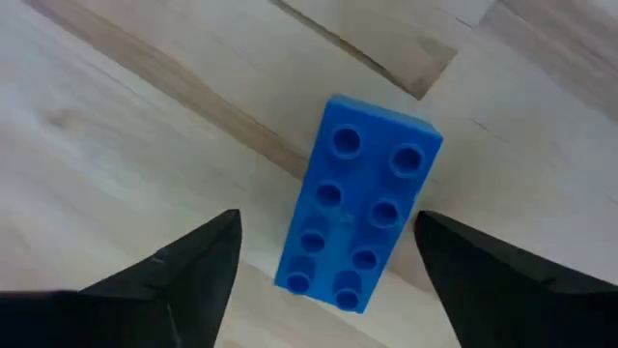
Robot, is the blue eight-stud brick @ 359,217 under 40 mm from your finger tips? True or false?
True.
